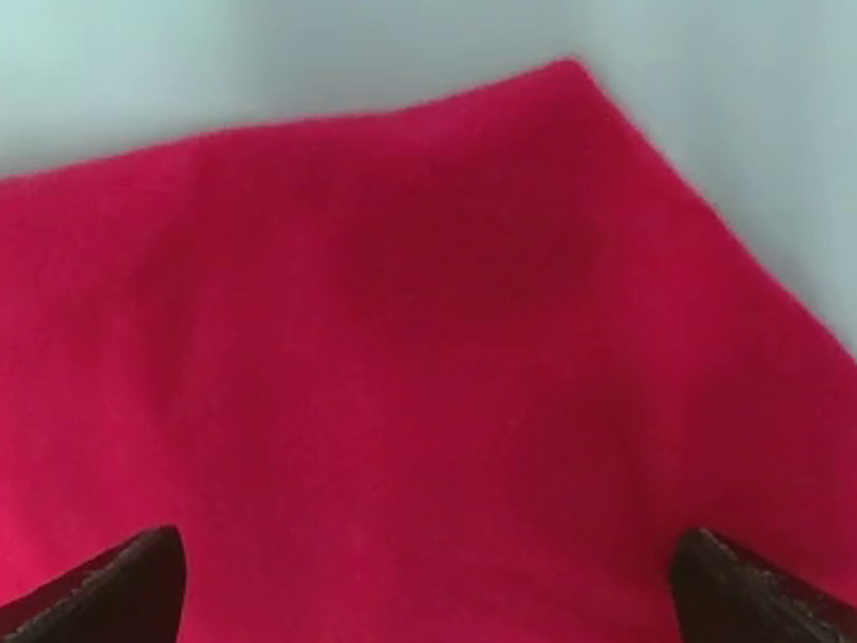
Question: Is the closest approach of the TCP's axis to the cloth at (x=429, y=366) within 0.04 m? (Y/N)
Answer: Y

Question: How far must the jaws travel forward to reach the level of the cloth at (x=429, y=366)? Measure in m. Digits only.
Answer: 0.019

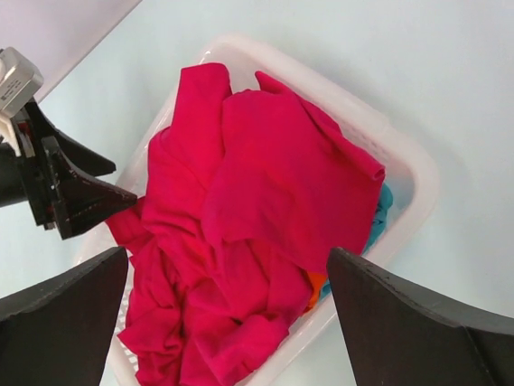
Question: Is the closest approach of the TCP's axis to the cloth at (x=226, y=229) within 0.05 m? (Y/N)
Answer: N

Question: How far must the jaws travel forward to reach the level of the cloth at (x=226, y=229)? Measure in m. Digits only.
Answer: 0.077

